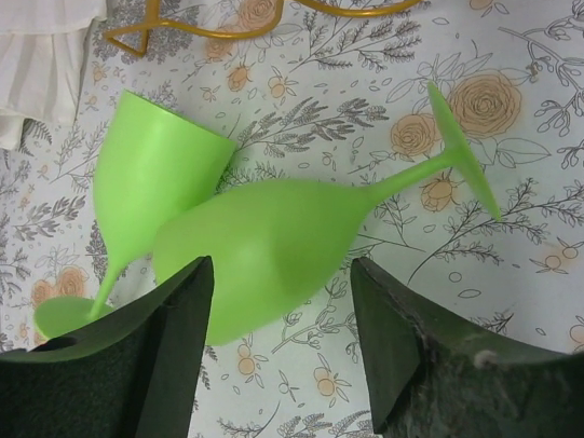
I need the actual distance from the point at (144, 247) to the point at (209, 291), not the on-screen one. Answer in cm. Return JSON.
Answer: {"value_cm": 15.2}
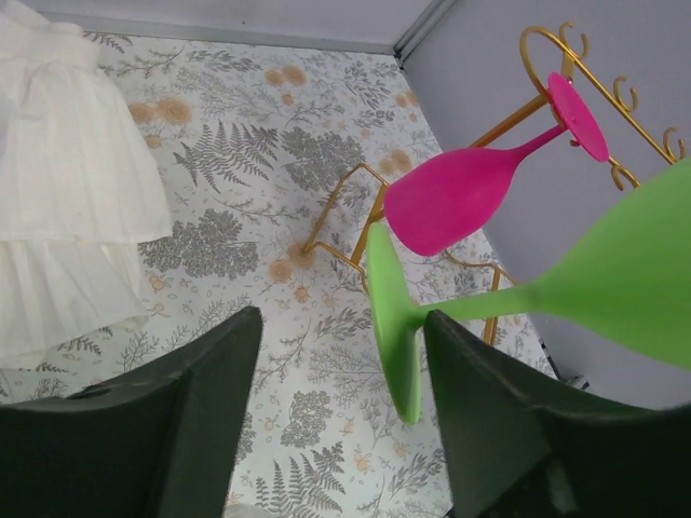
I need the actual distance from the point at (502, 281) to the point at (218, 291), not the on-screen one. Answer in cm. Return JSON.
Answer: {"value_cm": 50.2}
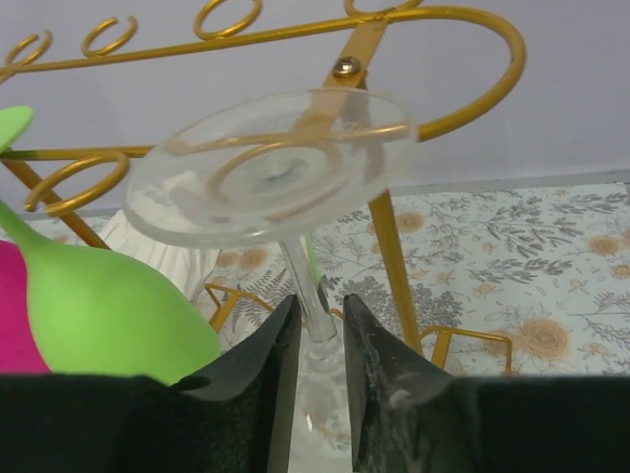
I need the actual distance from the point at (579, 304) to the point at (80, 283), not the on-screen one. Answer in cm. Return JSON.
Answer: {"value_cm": 43.2}
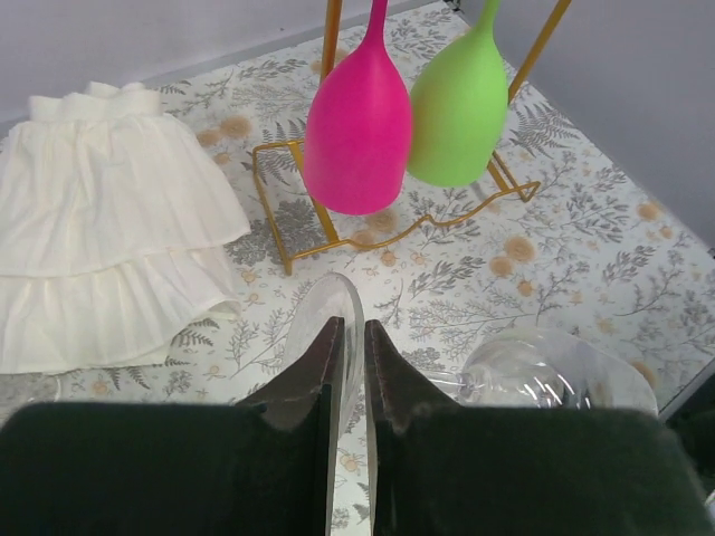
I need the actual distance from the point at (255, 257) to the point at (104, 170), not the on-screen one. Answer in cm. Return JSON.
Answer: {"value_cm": 18.1}
